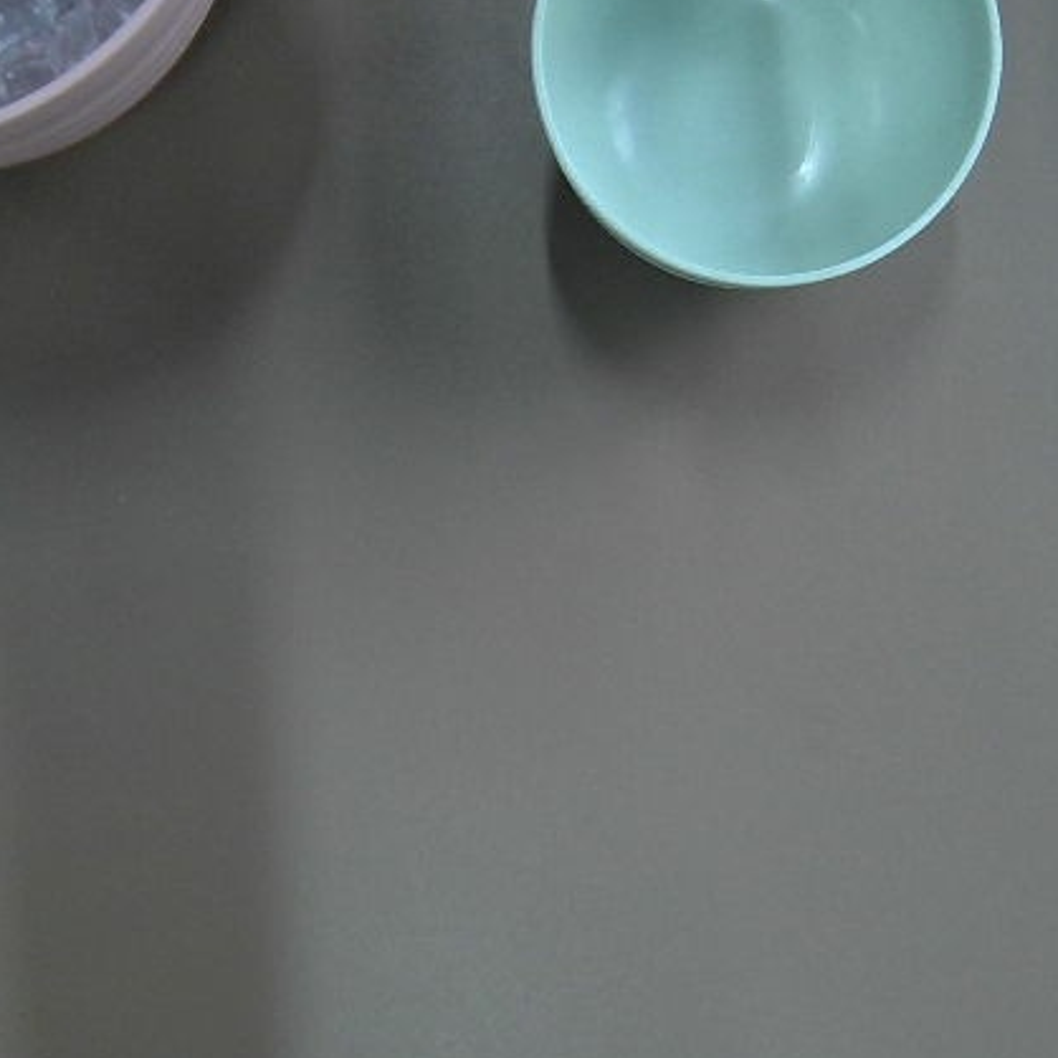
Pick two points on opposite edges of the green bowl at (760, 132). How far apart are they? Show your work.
Physical size ≈ 12.6 cm
Edge pixels: (547, 132), (985, 132)
Size in the image = 985 − 547 = 438 px
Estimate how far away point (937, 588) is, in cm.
39.5
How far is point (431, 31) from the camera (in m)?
0.39
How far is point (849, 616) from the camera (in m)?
0.39
